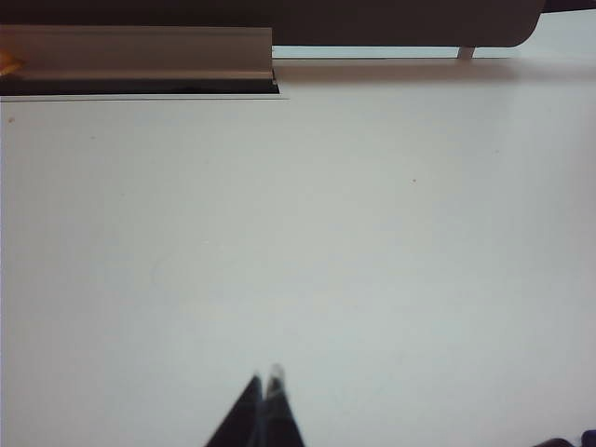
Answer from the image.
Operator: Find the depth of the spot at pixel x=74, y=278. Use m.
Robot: 0.273 meters.
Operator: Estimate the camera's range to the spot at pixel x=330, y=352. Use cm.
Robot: 23.7 centimeters, roughly.
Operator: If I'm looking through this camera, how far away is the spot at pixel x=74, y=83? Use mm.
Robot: 530 millimeters from the camera.
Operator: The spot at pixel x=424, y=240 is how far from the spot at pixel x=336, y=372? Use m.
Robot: I get 0.135 meters.
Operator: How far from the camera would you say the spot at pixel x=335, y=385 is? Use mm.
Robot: The depth is 222 millimeters.
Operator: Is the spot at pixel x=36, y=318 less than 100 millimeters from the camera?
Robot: nope
